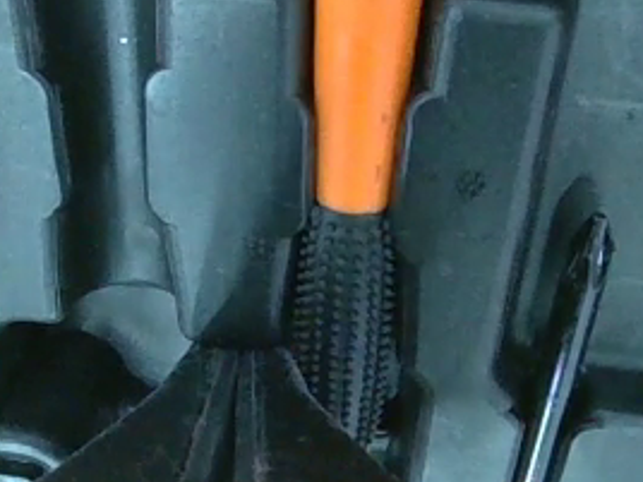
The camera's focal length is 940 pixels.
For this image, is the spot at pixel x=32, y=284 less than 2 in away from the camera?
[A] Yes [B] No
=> B
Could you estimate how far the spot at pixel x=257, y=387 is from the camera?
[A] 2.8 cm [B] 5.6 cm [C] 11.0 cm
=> C
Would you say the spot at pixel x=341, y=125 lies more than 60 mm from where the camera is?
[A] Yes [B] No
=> A
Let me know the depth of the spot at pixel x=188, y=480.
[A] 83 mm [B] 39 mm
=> A
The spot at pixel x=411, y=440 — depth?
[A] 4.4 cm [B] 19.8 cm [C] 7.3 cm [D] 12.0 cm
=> D
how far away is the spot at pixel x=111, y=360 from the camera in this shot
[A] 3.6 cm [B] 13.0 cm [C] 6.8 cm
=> B
